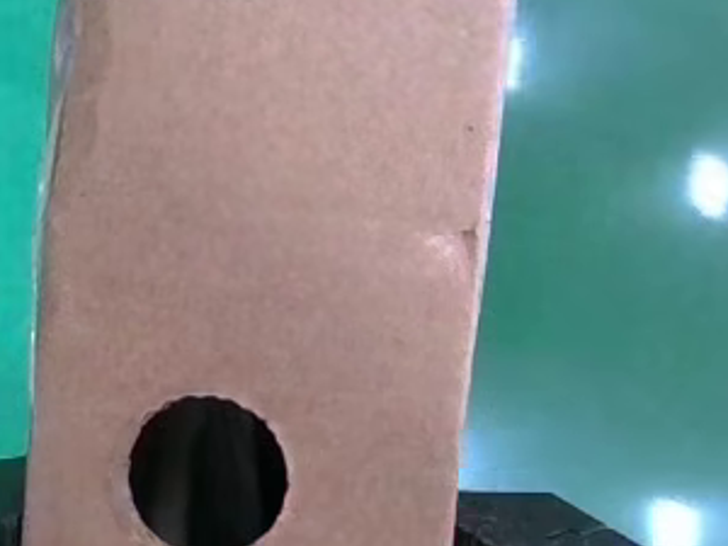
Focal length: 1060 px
the point at <661, 350> z distance from camera:
98.1 centimetres
distance from the point at <542, 304> to the point at <1, 362>:
46.9 centimetres
the point at <1, 362> compared to the point at <542, 304>, nearer:
the point at <1, 362>
the point at <544, 377> camera distance:
89.8 centimetres
depth reading for the point at <615, 476>:
92.4 centimetres
